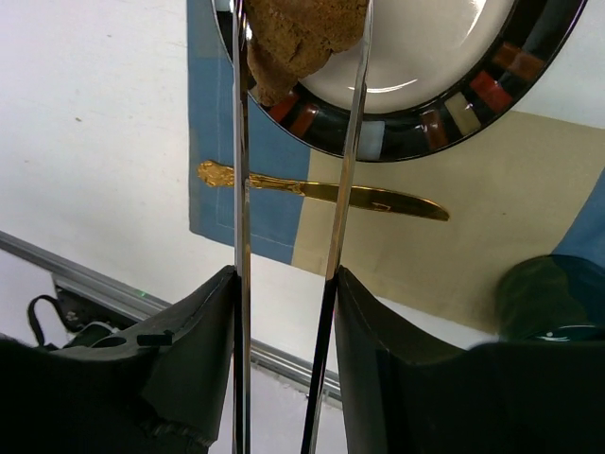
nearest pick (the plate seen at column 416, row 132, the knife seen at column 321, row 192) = plate
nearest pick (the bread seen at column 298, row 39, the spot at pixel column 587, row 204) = bread seen at column 298, row 39
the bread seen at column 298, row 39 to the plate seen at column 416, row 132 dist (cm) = 9.7
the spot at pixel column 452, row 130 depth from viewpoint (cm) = 23.7
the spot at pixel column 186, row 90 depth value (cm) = 31.8
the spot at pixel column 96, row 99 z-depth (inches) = 14.1
